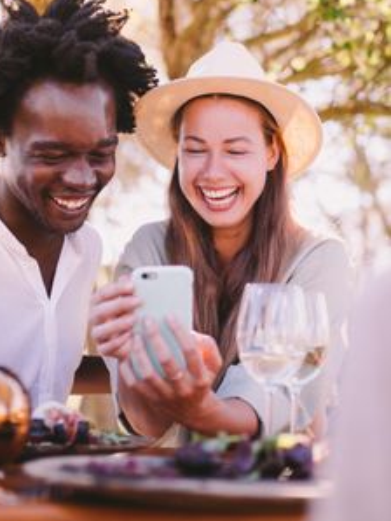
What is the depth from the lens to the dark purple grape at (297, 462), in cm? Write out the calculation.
Edges: (299, 443), (299, 480)
Actual size parallel to the image plane ≈ 5.5 cm
Apparent size = 480 - 443 = 37 px
Focal length ≈ 1300 px
Depth = focal length * actual size / apparent size = 1300 * 5.5 / 37 = 193.2 cm
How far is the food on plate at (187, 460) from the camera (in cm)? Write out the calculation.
Edges: (84, 463), (313, 463)
Actual size parallel to the image plane ≈ 32.6 cm
Apparent size = 313 - 84 = 229 px
Depth = focal length * actual size / apparent size = 1300 * 32.6 / 229 = 185.1 cm
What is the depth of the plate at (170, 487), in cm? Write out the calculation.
Edges: (22, 470), (318, 497)
Actual size parallel to the image plane ≈ 38.0 cm
Apparent size = sqrt((318 - 22)^2 + (497 - 470)^2) = 297 px
Depth = focal length * actual size / apparent size = 1300 * 38.0 / 297 = 166.3 cm
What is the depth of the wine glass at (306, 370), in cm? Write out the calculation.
Edges: (308, 292), (293, 432)
Actual size parallel to the image plane ≈ 26.4 cm
Apparent size = sqrt((308 - 293)^2 + (432 - 292)^2) = 141 px
Depth = focal length * actual size / apparent size = 1300 * 26.4 / 141 = 243.4 cm
